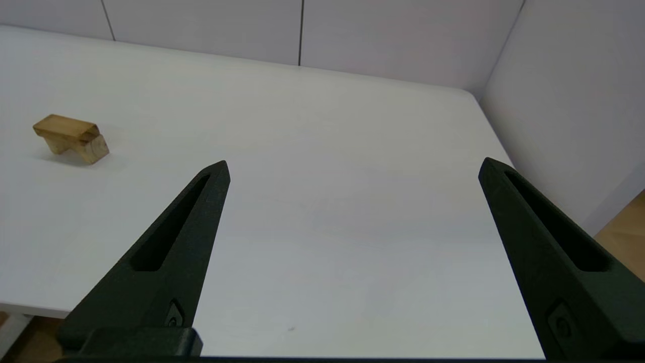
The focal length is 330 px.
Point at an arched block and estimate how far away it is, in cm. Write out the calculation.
Location: (70, 137)
Endpoints: (67, 150), (76, 119)
Size in the image = sqrt((76 - 67)^2 + (150 - 119)^2) = 32 px
Physical size ≈ 3.7 cm
Depth = focal length * physical size / size in the image = 330 * 3.7 / 32 = 38.2 cm
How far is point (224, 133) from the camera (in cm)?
46.2
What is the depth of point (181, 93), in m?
0.539
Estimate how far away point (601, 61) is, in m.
0.378
